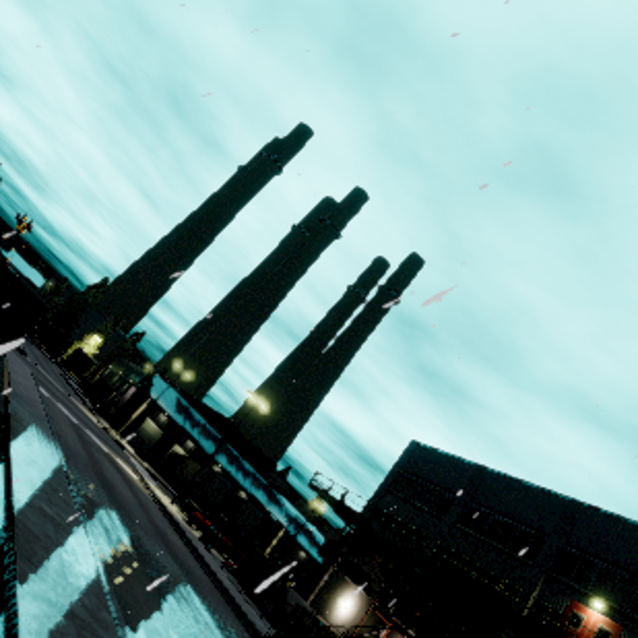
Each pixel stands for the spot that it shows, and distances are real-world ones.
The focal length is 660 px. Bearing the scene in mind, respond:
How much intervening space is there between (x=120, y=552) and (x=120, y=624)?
8694mm

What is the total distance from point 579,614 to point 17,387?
95.6ft

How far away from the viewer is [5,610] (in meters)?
10.3

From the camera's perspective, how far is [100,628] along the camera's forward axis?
1238cm

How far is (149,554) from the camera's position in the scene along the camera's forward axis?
86.4 feet

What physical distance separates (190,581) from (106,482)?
751 cm

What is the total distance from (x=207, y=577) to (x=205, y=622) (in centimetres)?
1238

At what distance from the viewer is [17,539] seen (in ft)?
41.3

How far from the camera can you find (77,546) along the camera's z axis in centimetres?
1607

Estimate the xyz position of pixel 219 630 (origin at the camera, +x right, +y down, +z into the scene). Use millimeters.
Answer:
(-3348, 10056, 25047)

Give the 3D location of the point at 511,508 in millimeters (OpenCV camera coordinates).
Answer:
(11362, 10522, 42140)

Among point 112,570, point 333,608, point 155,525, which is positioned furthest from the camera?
point 333,608

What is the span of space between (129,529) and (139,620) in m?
11.1

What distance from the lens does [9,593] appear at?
10641 mm

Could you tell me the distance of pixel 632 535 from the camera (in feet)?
116

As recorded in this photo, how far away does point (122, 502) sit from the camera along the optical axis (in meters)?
32.8

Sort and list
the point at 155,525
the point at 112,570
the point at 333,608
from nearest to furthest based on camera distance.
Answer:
the point at 112,570, the point at 155,525, the point at 333,608

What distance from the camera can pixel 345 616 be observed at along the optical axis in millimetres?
46124

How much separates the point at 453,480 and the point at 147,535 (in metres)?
23.7

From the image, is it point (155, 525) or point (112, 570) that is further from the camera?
point (155, 525)

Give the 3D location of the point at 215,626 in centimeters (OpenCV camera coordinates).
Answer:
(-349, 993, 2505)

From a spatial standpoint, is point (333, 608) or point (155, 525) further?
point (333, 608)
